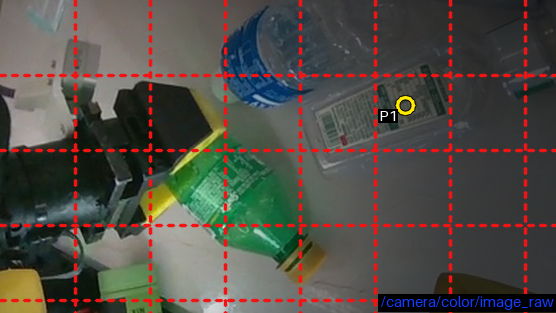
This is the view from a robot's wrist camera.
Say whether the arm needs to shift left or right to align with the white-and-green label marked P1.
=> Right
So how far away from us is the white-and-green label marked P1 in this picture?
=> ~11.1 in
